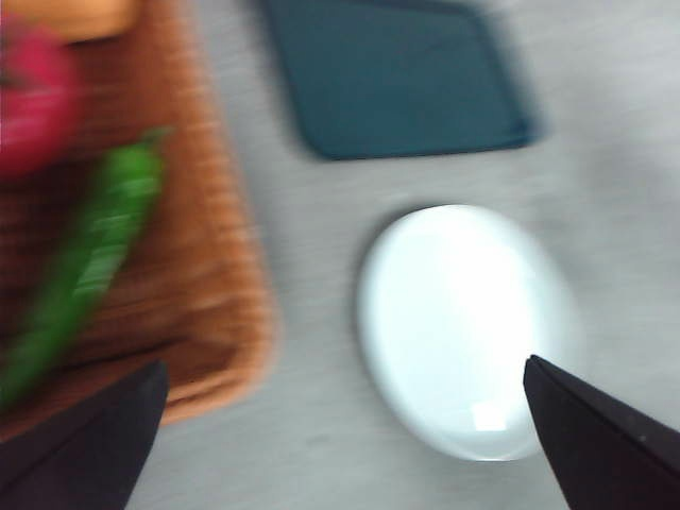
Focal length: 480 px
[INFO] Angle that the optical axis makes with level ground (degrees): 59 degrees
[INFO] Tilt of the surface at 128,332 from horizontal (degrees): 3 degrees
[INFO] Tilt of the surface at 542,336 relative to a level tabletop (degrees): 20 degrees
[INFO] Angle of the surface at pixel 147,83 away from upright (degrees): 23 degrees
